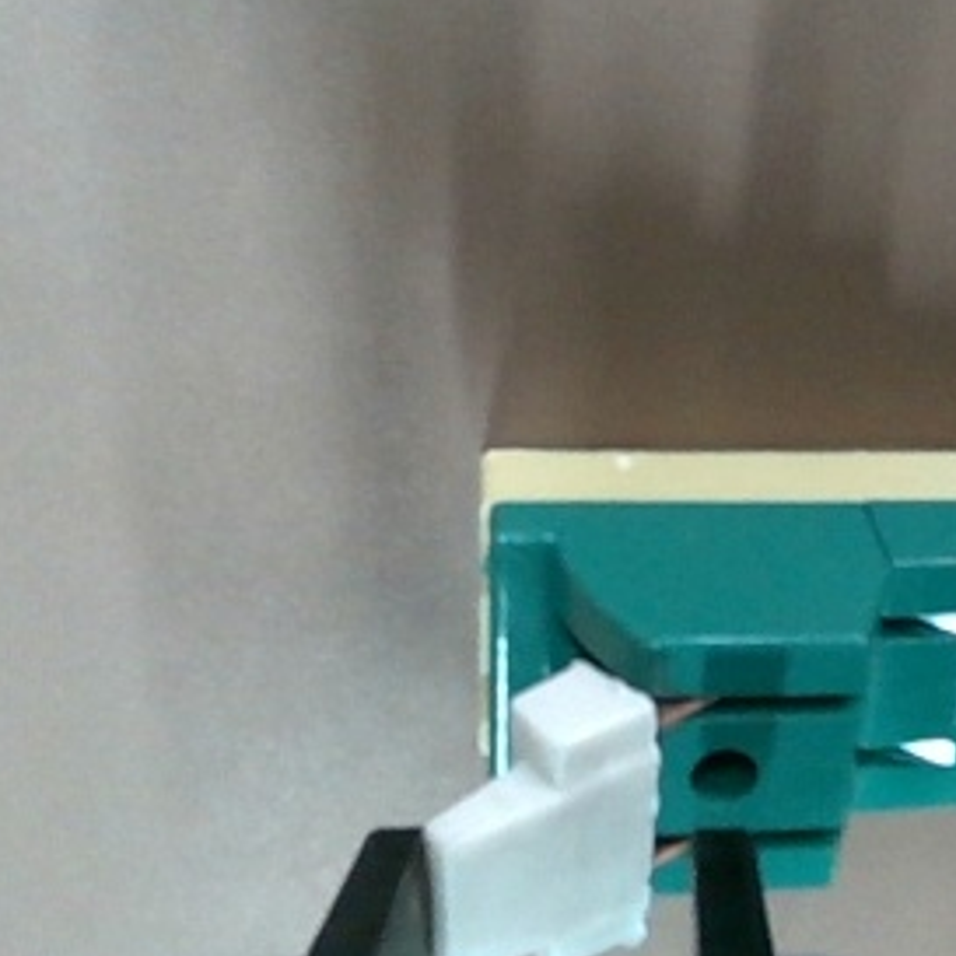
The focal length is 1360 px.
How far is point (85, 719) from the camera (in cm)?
20.7
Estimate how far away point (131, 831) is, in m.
0.218
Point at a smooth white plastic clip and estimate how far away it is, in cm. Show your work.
Location: (544, 852)
Endpoints: (424, 828), (655, 810)
Size in the image = √((655 − 424)² + (828 − 810)²) = 232 px
Actual size ≈ 2.7 cm
Distance from the camera = focal length × actual size / size in the image = 1360 × 2.7 / 232 = 15.8 cm
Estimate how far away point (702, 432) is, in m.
0.198
